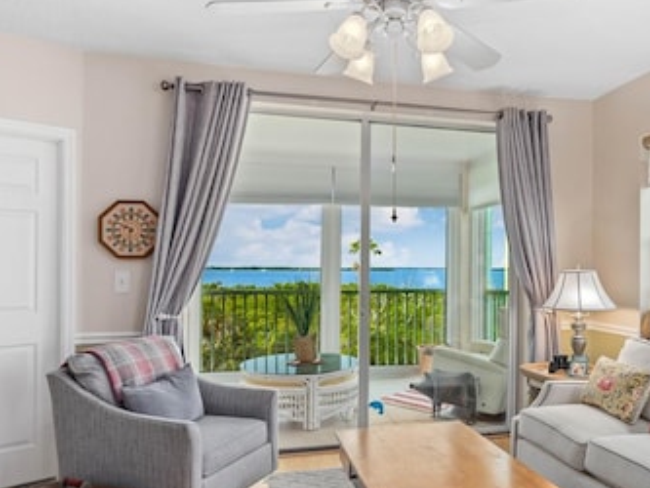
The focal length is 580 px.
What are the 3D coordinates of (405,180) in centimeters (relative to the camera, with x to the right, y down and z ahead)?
(59, -45, 415)

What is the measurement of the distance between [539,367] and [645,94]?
77.5 inches

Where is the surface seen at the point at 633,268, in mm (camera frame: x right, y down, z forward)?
(2126, 167, 3745)

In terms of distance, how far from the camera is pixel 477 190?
14.1 ft

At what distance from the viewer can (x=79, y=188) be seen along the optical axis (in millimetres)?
3732

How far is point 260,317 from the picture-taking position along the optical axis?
407 centimetres

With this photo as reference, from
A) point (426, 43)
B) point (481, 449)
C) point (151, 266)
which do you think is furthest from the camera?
point (151, 266)

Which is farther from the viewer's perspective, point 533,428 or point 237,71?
point 237,71

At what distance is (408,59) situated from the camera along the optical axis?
3558 millimetres

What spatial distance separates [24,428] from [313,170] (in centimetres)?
233

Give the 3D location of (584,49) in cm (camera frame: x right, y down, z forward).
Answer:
(154, -114, 329)

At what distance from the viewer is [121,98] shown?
12.5ft

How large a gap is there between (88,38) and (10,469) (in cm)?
248

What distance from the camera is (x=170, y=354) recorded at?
324 cm

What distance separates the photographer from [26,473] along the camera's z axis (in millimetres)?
3567

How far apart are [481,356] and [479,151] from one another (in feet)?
5.08

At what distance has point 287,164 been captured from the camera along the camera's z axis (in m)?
4.13

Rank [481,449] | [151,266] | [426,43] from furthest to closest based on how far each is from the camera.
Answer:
[151,266] → [481,449] → [426,43]

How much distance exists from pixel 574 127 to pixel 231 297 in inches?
112

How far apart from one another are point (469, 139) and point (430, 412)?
2057 mm

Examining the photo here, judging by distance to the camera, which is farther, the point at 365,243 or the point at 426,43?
the point at 365,243

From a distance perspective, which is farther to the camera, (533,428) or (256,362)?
(256,362)

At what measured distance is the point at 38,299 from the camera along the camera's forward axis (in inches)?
143
